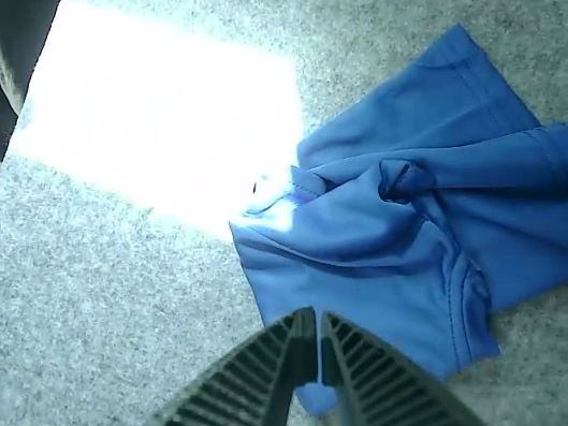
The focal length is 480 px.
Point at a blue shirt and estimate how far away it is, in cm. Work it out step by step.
Position in the image: (433, 208)
Opposite edges: (335, 118), (487, 314)
Apparent size = sqrt((487 - 335)^2 + (314 - 118)^2) = 248 px
True size ≈ 15.0 cm
Depth = focal length * true size / apparent size = 480 * 15.0 / 248 = 29.0 cm
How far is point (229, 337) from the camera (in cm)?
31.8
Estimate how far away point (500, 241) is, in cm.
27.7
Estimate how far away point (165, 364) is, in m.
0.327
